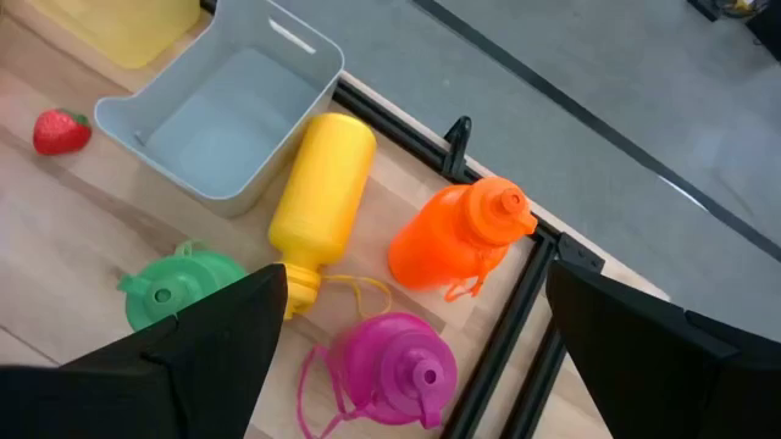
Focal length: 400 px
the yellow bottle lateral offset relative to the gripper (centimeters)	left 7.2
forward reach from the jaw tips to the yellow bottle (centimeters)	24.3
